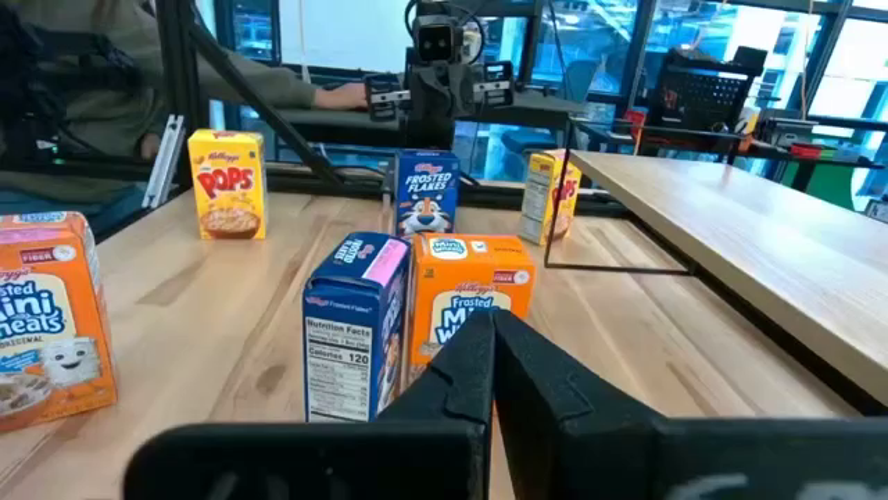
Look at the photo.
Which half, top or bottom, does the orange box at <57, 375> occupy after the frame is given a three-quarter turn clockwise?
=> Bottom
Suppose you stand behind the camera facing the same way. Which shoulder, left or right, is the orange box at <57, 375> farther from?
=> Right
